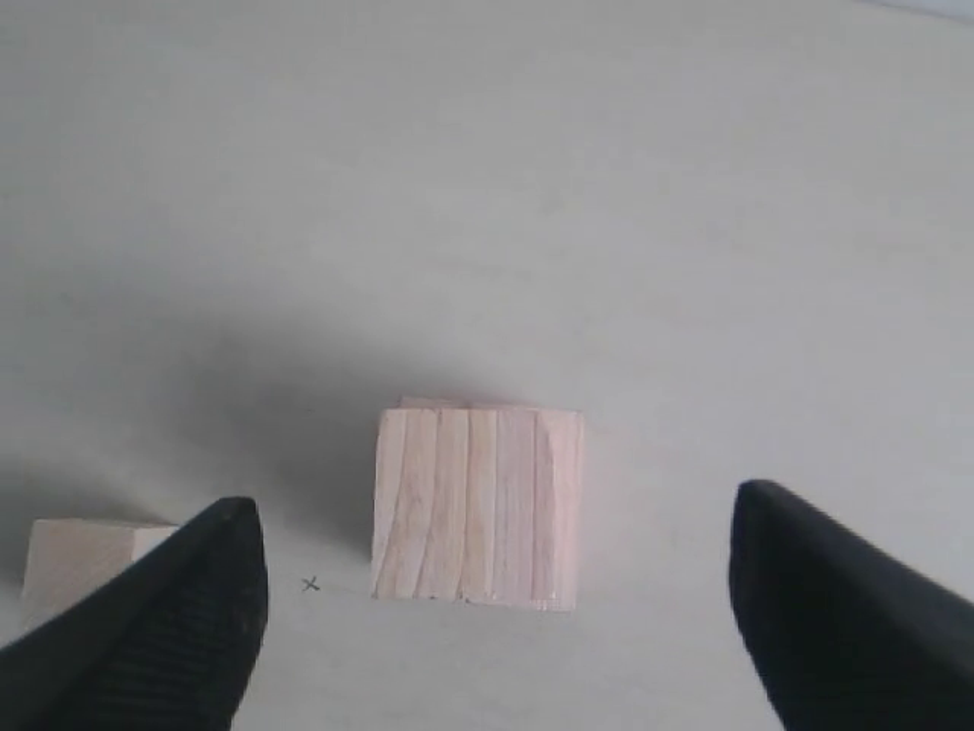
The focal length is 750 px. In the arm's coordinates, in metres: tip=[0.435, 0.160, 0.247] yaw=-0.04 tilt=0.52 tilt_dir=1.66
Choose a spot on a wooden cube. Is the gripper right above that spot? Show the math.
Wooden cube: at (478, 483)
Going straight down, the gripper lands at: (509, 502)
Error right in the image ≈ -0.010 m
Error up in the image ≈ 0.006 m
Image right, in the arm's axes = (cos(yaw), sin(yaw)) = (cos(-0.04), sin(-0.04)) = (0.999, -0.040)
Image up, in the arm's axes = (-sin(yaw), cos(yaw)) = (0.040, 0.999)
Move = error right × image right + error up × image up = -0.010 × (0.999, -0.040) + 0.006 × (0.040, 0.999) = (-0.010, 0.006) m
New position = tip + move = (0.435, 0.160) + (-0.010, 0.006) = (0.425, 0.166) m
Length of the move = √((-0.010)² + 0.006²) = 0.012 m
Lined up (within 0.02 m)? 0.012 < 0.02, so yes
